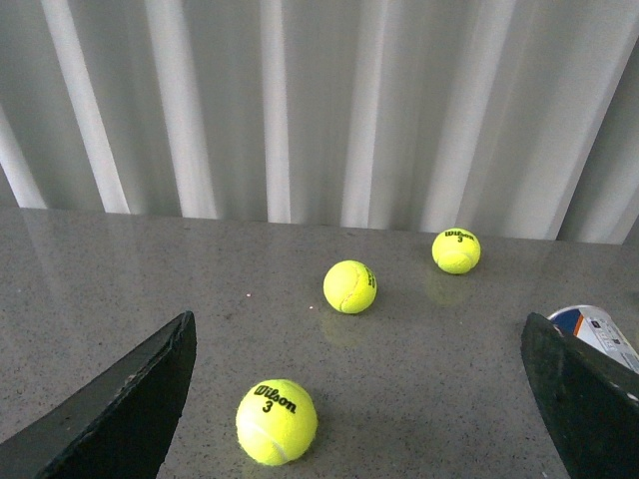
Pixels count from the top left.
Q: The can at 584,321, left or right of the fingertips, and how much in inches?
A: 10.5 inches right
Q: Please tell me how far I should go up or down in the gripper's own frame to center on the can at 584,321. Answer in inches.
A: 8.1 inches down
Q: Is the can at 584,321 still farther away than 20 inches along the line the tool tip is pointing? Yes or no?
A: no
